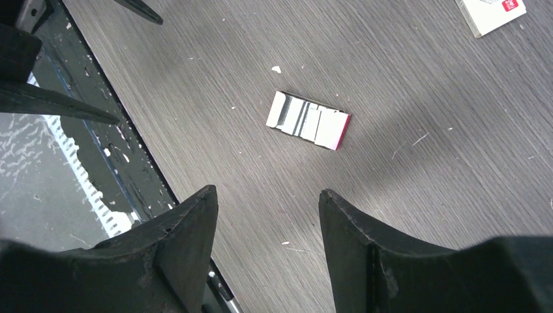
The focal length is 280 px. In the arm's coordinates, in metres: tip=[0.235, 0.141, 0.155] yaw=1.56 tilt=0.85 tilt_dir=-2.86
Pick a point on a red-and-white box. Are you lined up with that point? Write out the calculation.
Red-and-white box: pixel (488, 14)
Going straight down, the gripper lands at: (313, 167)
Error right in the picture ≈ 0.137 m
Error up in the picture ≈ 0.124 m
Picture right, in the arm's axes = (cos(yaw), sin(yaw)) = (cos(1.56), sin(1.56)) = (0.011, 1.000)
Picture up, in the arm's axes = (-sin(yaw), cos(yaw)) = (-1.000, 0.011)
Move = error right * picture right + error up * picture up = 0.137 * (0.011, 1.000) + 0.124 * (-1.000, 0.011) = (-0.122, 0.138) m
Goal = tip + move = (0.235, 0.141) + (-0.122, 0.138) = (0.113, 0.279) m
Length of the move = sqrt((-0.122)^2 + 0.138^2) = 0.184 m
Lined up (within 0.02 m)? 0.184 >= 0.02, so no
